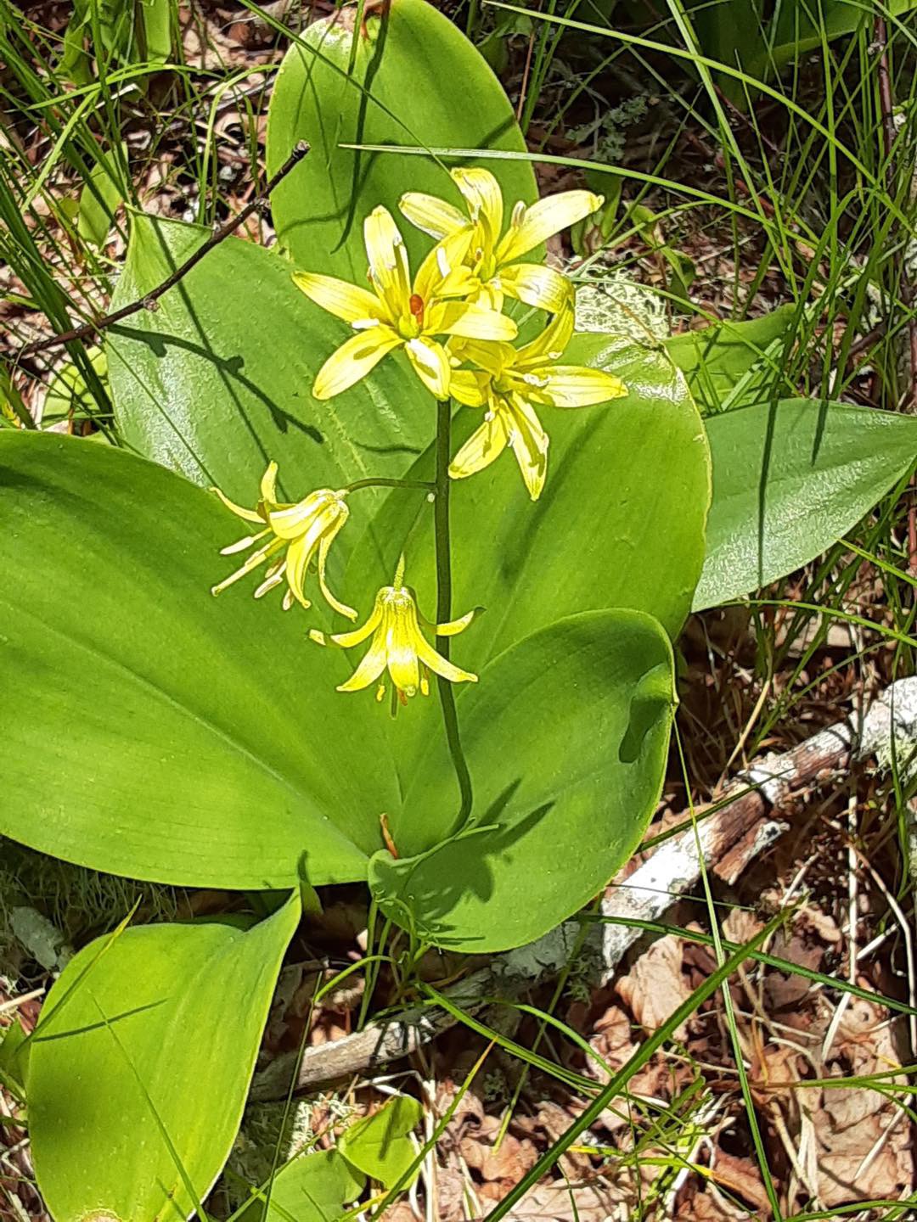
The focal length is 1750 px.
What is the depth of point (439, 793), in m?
0.596
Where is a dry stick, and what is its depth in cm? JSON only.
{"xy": [177, 272], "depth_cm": 61.6}
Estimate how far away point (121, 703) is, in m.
0.570
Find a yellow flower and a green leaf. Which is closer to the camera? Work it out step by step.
Yellow flower: pixel (402, 308), depth ≈ 47.0 cm
Green leaf: pixel (541, 785), depth ≈ 56.1 cm
Compare the depths: 47.0 < 56.1
Answer: yellow flower
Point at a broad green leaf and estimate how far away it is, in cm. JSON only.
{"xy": [571, 514], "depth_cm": 57.1}
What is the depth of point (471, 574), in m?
0.592
